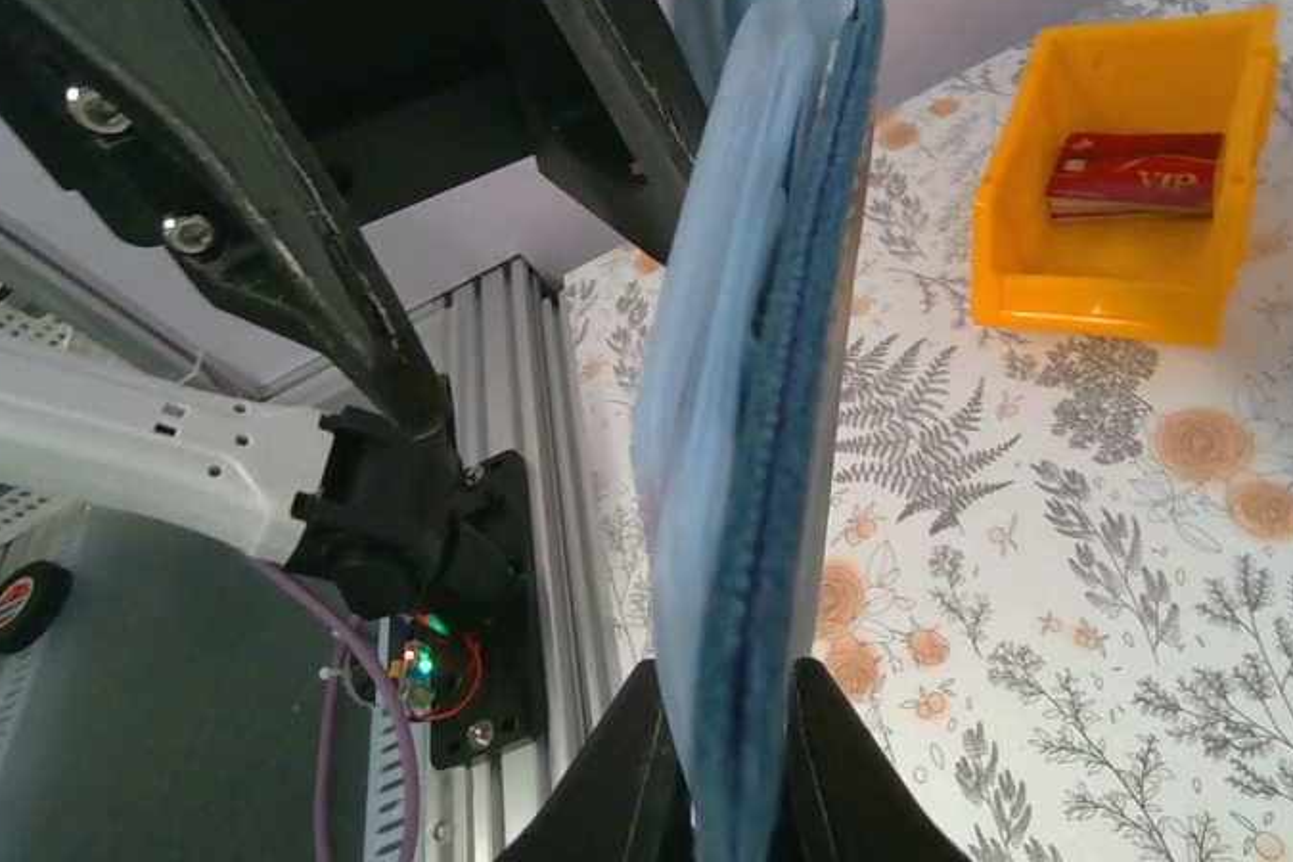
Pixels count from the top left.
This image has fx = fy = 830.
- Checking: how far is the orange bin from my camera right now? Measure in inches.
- Roughly 16.3 inches.
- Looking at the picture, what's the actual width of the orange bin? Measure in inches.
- Roughly 4.8 inches.
